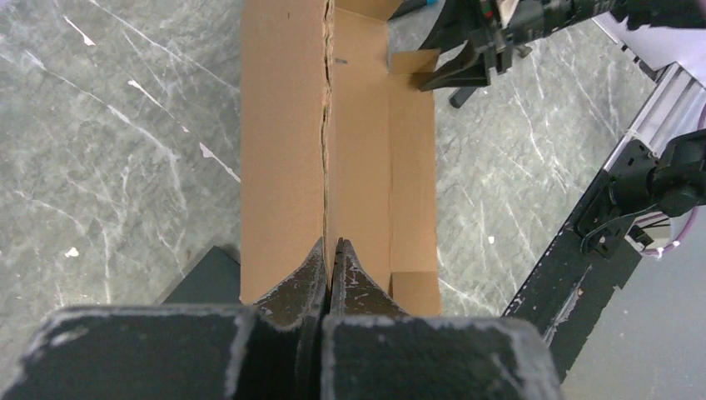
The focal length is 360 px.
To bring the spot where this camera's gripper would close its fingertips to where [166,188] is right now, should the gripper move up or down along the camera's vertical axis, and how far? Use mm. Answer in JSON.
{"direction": "up", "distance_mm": 33}

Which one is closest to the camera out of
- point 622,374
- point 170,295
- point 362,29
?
point 170,295

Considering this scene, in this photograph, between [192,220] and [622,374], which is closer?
[192,220]

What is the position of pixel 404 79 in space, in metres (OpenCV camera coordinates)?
(0.067, -0.158, 0.464)

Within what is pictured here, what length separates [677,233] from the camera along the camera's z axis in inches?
21.81

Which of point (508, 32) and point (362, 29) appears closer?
point (508, 32)

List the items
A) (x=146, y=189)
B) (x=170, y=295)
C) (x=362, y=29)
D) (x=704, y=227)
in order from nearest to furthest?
(x=170, y=295) → (x=146, y=189) → (x=362, y=29) → (x=704, y=227)

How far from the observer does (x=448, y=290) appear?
0.465 meters

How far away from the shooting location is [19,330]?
1.195 feet

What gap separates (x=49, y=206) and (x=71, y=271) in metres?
0.076

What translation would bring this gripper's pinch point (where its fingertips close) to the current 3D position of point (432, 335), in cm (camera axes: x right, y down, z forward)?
(1.3, -0.5, -11.7)

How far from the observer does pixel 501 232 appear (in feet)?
1.627

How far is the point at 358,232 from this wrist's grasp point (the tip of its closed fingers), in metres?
0.286

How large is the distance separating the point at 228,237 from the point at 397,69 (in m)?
0.292

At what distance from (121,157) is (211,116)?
0.113m

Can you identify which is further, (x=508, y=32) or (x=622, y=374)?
(x=622, y=374)

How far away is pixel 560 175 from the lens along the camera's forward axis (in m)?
0.534

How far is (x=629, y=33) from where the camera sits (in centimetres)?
62.3

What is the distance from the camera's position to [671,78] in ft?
2.023

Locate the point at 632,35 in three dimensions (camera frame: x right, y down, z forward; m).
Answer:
(0.490, -0.292, 0.622)

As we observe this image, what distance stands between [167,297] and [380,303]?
38.8 centimetres

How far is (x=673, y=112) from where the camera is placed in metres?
0.604

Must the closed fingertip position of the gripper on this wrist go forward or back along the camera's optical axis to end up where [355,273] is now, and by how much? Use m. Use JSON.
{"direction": "back", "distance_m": 0.048}

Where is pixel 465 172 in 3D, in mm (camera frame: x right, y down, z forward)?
(159, -41, 501)

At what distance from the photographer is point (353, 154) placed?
44.1 centimetres

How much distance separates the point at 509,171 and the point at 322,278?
1.588ft

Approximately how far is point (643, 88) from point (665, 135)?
0.284ft
